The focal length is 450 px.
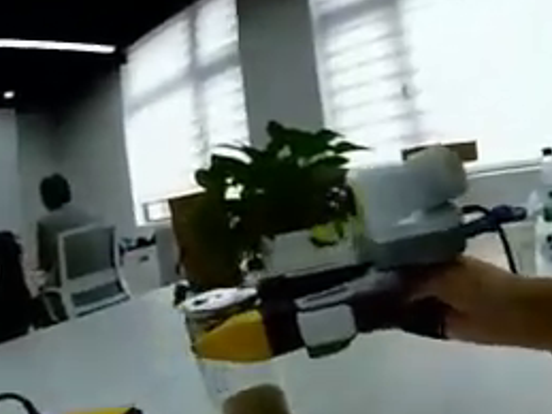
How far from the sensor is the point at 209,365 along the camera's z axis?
0.915ft

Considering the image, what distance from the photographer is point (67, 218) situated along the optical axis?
2570 millimetres

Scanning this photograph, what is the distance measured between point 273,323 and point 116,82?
4586 millimetres

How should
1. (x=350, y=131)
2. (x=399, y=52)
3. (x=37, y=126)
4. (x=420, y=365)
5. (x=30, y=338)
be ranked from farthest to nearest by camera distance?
(x=37, y=126), (x=350, y=131), (x=399, y=52), (x=30, y=338), (x=420, y=365)

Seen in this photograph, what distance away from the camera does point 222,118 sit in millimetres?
3395

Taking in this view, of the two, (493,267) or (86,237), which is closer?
(493,267)

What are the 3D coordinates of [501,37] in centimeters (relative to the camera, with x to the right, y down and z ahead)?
(114.4, -91.5, 202.0)

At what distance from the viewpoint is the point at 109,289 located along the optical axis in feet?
8.40

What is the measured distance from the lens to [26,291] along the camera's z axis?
99.6 centimetres

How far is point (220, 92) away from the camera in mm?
3381

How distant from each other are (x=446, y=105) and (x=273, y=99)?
1198mm

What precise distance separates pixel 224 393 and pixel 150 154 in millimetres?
4004

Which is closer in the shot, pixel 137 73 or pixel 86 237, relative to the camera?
pixel 86 237

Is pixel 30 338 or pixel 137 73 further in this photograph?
pixel 137 73

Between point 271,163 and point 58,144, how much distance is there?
194.34 inches

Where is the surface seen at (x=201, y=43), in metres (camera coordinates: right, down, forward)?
(-0.658, -1.309, 3.476)

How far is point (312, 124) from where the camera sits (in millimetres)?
2811

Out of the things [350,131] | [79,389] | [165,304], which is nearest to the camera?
[79,389]

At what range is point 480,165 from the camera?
2.19 meters

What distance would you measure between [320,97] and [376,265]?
258.6 cm

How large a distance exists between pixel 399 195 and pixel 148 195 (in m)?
4.11

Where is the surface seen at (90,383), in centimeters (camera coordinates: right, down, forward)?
(-28.3, 24.5, 57.9)

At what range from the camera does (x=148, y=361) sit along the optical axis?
2.106 ft
